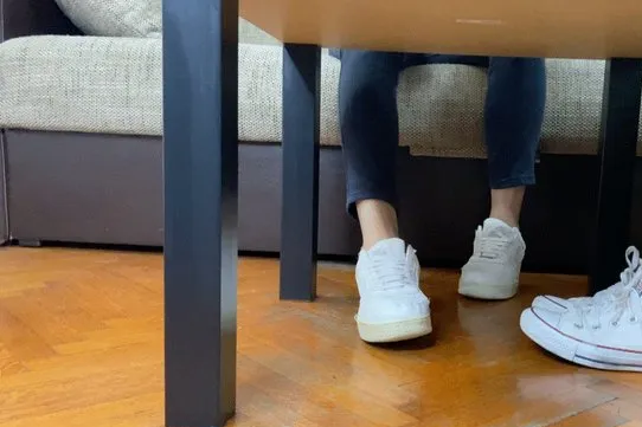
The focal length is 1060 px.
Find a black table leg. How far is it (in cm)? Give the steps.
Location: (300, 172)
Endpoints: (297, 297), (302, 46)
Size in the image = sqrt((302 - 297)**2 + (297 - 46)**2) = 251 px
True size ~ 36.4 cm
Distance from the camera = focal length * true size / size in the image = 1060 * 36.4 / 251 = 153.7 cm
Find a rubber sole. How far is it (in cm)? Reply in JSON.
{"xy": [604, 354], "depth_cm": 128.5}
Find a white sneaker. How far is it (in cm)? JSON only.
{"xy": [616, 328], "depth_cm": 129.7}
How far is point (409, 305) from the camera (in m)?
1.339
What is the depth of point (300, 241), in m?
1.545
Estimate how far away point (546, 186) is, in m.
1.832
